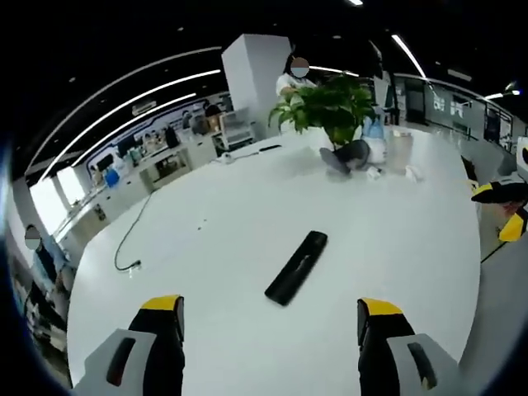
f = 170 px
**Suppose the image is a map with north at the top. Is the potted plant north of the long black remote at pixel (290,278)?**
yes

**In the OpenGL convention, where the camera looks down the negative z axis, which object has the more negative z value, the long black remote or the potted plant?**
the potted plant

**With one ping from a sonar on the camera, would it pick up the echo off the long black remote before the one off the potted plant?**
yes

